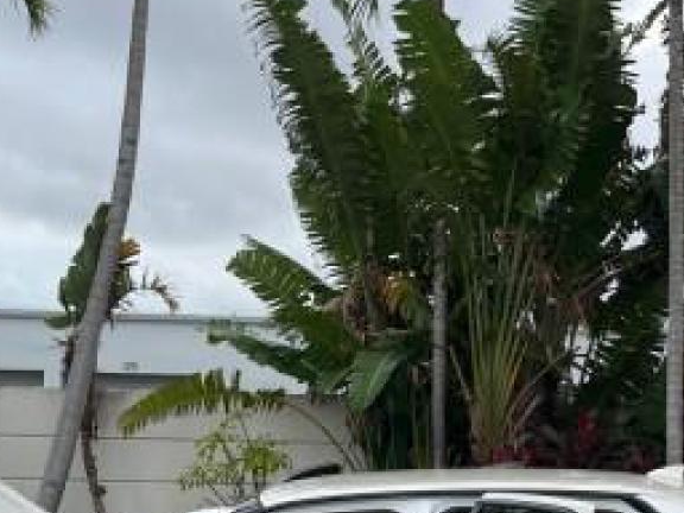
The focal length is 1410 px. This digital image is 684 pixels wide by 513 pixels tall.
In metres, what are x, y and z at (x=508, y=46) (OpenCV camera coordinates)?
(1.28, -1.59, 10.91)

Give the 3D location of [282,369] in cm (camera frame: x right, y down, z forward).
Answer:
(-50, 95, 1178)

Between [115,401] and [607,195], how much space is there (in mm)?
4550

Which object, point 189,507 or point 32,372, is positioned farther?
point 32,372

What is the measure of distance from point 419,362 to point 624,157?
2.37m

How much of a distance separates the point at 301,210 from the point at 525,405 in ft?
8.18

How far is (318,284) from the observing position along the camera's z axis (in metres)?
12.1

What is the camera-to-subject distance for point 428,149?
1071 cm

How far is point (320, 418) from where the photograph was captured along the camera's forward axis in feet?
39.6

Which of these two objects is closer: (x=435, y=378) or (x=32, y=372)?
(x=435, y=378)

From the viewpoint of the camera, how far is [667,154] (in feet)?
36.3

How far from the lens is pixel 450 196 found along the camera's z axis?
34.9ft

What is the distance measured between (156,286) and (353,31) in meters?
2.90

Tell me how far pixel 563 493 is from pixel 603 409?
686cm

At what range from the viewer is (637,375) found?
11.6 m

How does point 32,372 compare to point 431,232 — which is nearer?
point 431,232

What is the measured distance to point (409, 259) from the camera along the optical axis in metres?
11.5

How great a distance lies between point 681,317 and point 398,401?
2767 millimetres

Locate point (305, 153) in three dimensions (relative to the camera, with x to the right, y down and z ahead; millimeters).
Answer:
(-282, -807, 11371)

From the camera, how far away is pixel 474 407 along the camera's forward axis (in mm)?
10848

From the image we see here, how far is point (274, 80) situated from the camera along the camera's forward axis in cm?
1138
